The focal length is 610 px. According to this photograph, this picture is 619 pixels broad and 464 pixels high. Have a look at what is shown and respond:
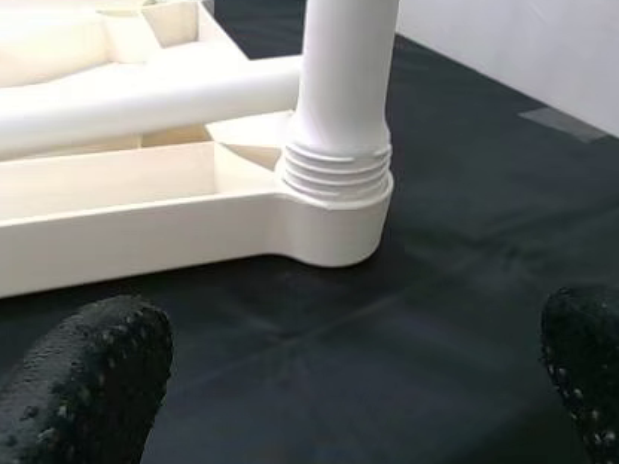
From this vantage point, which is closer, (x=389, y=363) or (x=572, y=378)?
(x=572, y=378)

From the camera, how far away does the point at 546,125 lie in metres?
0.478

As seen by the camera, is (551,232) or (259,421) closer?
(259,421)

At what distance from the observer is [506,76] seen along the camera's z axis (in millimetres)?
524

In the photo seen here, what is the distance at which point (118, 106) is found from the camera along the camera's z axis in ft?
0.887

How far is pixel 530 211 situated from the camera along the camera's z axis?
35.9 cm

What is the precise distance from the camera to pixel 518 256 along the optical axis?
317 mm

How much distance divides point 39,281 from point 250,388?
0.101 m

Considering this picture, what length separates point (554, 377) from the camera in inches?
3.85

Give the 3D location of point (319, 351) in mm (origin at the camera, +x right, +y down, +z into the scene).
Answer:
(4, 48, 245)

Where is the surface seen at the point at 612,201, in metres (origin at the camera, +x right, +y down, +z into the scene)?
(0.186, -0.019, 0.380)

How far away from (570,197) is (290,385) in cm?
24.0

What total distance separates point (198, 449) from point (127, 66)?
336mm

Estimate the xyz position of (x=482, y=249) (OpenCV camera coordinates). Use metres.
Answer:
(0.090, 0.009, 0.319)

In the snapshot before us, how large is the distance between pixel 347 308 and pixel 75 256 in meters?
0.116

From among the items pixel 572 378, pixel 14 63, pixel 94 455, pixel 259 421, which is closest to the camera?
pixel 94 455

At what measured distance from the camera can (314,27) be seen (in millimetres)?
254

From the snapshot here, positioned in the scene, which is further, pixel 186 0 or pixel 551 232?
pixel 186 0

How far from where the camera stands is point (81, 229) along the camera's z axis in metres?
0.249

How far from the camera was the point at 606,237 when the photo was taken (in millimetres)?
343

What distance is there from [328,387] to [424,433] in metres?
0.039

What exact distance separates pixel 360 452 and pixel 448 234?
0.501ft

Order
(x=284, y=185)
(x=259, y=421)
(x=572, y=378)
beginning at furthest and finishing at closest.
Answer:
1. (x=284, y=185)
2. (x=259, y=421)
3. (x=572, y=378)
